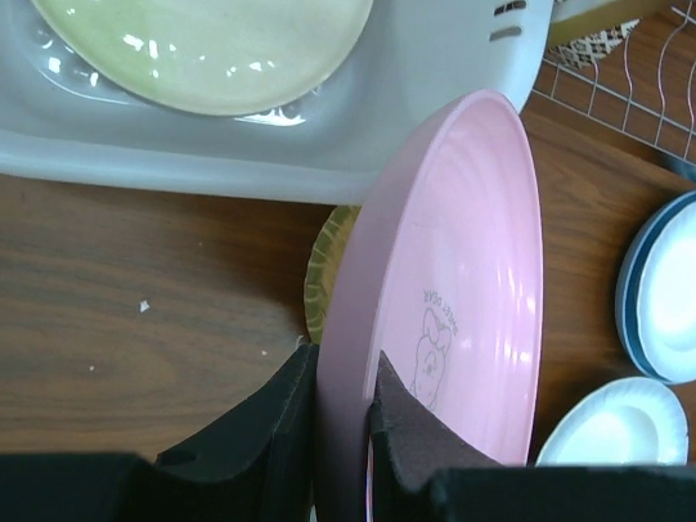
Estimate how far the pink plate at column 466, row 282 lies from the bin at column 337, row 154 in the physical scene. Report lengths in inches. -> roughly 5.3 inches
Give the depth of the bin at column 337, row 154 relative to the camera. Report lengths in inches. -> It's 12.4 inches away.
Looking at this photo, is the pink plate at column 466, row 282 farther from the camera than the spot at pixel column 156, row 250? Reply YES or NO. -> NO.
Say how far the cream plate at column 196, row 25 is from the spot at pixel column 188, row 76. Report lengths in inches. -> Somewhere around 1.2 inches.
